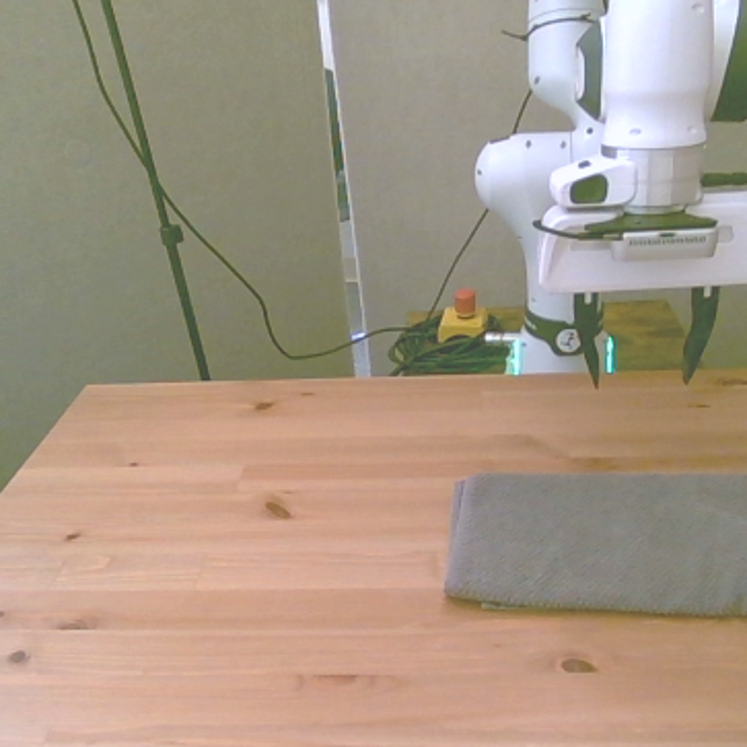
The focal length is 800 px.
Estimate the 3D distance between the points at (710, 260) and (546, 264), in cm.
14.5
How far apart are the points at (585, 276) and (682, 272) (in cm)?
8.6
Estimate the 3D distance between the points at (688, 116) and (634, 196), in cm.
7.2
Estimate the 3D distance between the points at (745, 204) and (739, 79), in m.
0.111
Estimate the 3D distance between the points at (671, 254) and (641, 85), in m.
0.148
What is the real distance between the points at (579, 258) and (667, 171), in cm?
10.3
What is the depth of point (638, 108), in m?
0.636
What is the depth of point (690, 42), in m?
0.609
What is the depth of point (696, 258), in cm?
70.9
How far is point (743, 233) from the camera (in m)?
0.698
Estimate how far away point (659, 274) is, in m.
0.717
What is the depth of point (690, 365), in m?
0.765
